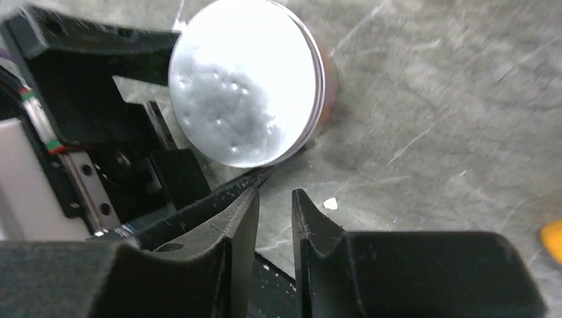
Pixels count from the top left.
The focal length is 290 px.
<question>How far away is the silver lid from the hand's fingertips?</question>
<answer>Estimated at 2.2 inches.</answer>
